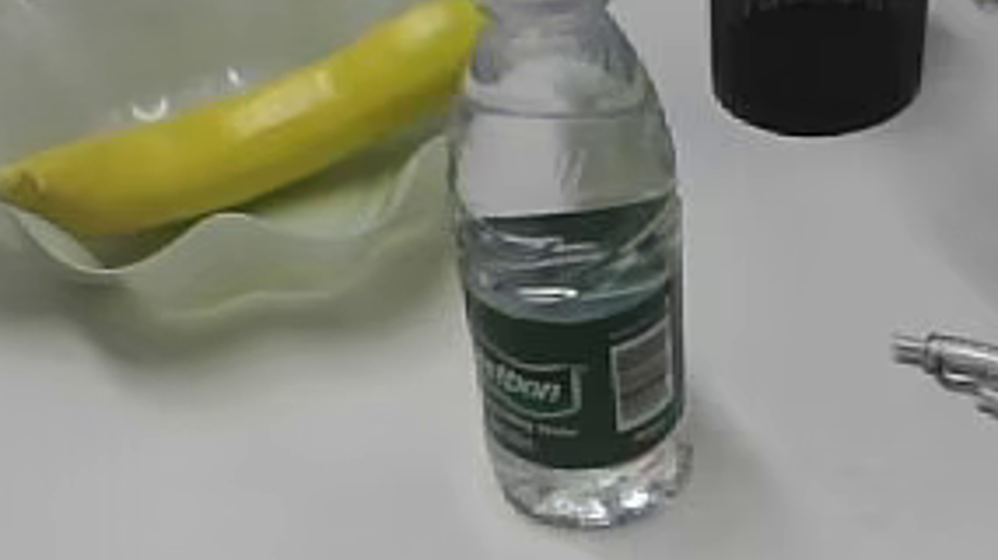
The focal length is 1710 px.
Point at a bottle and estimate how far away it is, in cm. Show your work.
Position in the image: (565, 187)
Edge pixels: (458, 215), (678, 200)
Size in pixels = sqrt((678 - 458)^2 + (215 - 200)^2) = 221 px
Physical size: about 5.6 cm
Depth = focal length * physical size / size in pixels = 1710 * 5.6 / 221 = 43.3 cm
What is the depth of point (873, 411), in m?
0.523
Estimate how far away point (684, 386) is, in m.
0.493
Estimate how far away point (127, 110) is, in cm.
64.3
